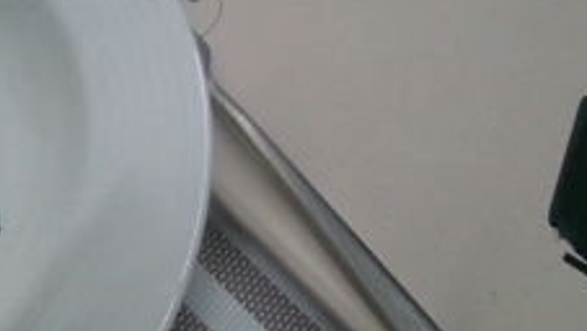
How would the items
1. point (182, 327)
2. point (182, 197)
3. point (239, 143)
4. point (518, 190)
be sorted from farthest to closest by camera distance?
point (518, 190), point (239, 143), point (182, 327), point (182, 197)

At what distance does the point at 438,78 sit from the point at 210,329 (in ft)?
0.388

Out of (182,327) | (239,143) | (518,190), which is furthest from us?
(518,190)

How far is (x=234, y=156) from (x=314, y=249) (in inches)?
1.46

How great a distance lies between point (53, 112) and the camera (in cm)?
14.8

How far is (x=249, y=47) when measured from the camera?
0.191 metres

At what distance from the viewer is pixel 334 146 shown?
0.606ft

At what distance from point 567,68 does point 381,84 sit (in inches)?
3.10

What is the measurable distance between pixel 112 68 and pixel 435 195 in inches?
4.31

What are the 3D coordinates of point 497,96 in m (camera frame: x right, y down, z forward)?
(0.073, -0.025, 0.210)

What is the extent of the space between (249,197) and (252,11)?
7.0cm

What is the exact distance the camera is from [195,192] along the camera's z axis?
5.19 inches

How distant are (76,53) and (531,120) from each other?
157 mm

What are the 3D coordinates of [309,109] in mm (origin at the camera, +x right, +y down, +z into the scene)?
(5, -18, 187)

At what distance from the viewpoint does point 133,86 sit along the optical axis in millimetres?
142

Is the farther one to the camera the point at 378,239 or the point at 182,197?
the point at 378,239

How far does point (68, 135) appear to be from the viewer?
0.143 metres

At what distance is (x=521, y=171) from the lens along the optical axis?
201mm

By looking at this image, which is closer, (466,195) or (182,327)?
(182,327)

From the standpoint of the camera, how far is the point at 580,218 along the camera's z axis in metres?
0.086

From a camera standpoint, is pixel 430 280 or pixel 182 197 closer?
pixel 182 197

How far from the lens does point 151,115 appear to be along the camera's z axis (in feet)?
0.458

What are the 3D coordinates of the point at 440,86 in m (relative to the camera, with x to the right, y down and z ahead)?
(0.051, -0.028, 0.205)
